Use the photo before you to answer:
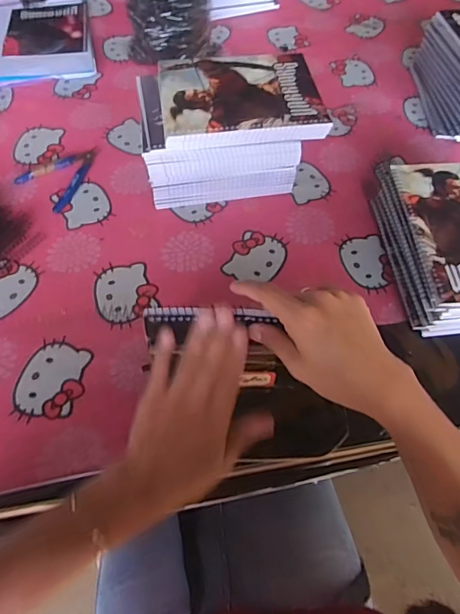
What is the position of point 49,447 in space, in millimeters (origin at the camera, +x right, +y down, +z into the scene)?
(-185, 138, 519)

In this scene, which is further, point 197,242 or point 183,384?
point 197,242

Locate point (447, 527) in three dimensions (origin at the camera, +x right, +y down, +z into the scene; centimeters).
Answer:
(17.7, 17.3, 41.4)

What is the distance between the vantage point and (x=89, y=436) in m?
0.523

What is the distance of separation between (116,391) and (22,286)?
0.188 meters

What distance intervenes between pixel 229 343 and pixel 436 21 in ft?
2.229

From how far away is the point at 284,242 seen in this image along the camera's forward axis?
631mm

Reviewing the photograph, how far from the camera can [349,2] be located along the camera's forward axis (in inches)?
35.93

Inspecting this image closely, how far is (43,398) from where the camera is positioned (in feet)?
1.767

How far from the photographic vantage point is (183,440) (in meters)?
0.420

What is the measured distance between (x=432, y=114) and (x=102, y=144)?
0.555 metres

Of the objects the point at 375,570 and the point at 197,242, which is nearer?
the point at 197,242

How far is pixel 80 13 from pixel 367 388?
36.08 inches

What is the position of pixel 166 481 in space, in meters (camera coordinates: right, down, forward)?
(-0.052, 0.137, 0.417)

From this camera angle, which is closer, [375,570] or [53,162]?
[53,162]

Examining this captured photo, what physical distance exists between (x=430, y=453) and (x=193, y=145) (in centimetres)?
38.7

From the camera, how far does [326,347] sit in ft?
1.190

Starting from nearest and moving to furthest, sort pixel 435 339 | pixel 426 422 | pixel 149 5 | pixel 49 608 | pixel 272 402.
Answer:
pixel 426 422, pixel 272 402, pixel 435 339, pixel 149 5, pixel 49 608

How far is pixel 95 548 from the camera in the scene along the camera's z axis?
405mm

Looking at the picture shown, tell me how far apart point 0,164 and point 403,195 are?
1.906ft

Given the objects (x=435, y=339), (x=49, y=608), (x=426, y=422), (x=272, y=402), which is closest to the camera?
(x=426, y=422)

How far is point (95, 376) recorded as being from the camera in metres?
0.549

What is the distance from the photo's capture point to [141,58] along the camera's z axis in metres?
0.776
